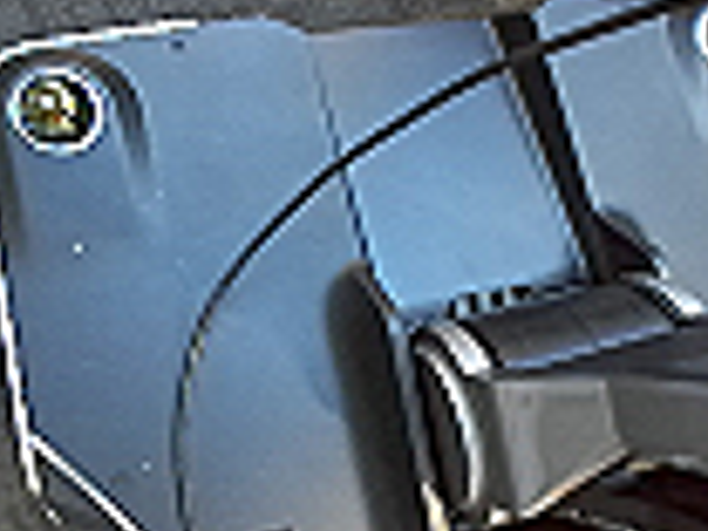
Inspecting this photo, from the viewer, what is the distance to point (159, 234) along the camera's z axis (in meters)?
0.392

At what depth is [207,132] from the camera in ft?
1.338

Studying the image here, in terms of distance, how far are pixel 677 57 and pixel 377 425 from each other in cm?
39.8

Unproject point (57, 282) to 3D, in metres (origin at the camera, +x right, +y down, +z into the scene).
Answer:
(-0.178, 0.011, 0.374)

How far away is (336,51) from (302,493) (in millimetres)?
305

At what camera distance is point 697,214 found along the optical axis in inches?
19.70

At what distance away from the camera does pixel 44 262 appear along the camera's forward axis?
0.374 metres

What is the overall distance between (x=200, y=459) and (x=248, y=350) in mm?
74

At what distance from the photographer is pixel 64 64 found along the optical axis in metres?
0.387

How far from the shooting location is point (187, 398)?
1.251 feet

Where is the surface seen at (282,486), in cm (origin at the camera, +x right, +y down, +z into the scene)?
(-4.6, 14.2, 38.6)

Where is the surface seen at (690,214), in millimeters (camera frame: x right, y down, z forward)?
(279, -42, 498)

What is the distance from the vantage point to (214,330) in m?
0.391

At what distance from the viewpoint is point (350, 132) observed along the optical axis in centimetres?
43.4

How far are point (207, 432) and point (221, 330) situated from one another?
2.55 inches

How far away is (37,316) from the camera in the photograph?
369 mm

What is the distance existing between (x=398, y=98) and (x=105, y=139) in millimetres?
197

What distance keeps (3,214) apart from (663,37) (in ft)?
1.690
